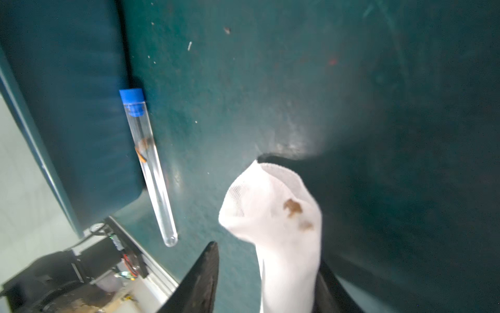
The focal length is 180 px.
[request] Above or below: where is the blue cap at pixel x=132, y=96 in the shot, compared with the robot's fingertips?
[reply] above
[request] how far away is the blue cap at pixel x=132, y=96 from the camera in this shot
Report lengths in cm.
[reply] 14.2 cm
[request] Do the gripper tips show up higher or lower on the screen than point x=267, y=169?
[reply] lower
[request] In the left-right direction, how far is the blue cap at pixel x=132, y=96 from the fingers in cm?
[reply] left 10.5 cm
